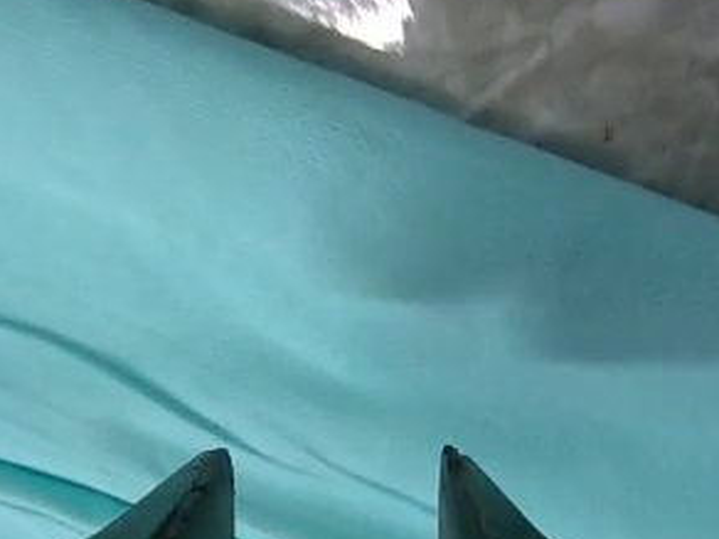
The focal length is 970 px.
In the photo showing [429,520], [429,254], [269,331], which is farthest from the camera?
[429,520]

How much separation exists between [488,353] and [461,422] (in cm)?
1.8

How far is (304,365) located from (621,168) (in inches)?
2.78

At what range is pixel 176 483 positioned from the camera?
12.5 cm

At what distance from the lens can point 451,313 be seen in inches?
6.53

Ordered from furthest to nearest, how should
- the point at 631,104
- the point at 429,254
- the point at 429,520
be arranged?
the point at 429,520 → the point at 429,254 → the point at 631,104

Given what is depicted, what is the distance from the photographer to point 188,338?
0.618 feet

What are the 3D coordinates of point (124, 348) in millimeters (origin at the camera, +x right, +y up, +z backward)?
(-47, -16, -195)

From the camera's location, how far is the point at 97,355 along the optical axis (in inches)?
7.82

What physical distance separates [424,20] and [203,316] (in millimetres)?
73

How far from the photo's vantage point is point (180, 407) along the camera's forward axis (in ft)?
0.656

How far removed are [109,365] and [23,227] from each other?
0.034 metres

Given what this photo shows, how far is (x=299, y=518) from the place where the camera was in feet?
0.694

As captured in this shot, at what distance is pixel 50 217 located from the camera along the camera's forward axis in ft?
0.590

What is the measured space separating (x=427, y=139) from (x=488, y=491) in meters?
0.055

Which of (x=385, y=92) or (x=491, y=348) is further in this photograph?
(x=491, y=348)

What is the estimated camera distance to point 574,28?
0.440 feet

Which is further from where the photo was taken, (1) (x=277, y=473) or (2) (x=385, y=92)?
(1) (x=277, y=473)

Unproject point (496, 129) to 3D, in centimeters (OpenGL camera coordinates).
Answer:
(2.0, 2.1, -14.7)

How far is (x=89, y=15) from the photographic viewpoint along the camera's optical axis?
0.502 ft

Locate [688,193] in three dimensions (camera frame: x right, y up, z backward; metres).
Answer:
(0.049, 0.011, -0.144)

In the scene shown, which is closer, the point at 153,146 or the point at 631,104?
the point at 631,104
